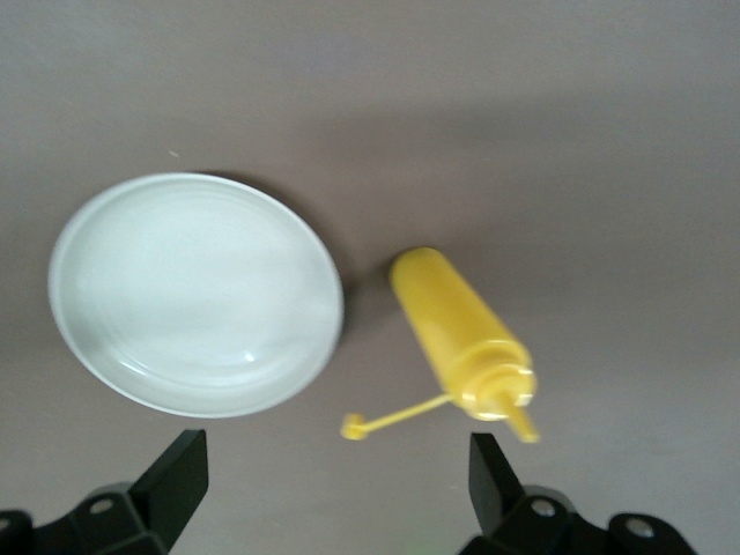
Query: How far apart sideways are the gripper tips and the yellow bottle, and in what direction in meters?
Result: 0.066 m right
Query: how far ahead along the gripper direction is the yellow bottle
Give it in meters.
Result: roughly 0.065 m
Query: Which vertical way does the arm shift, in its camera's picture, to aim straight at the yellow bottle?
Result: up
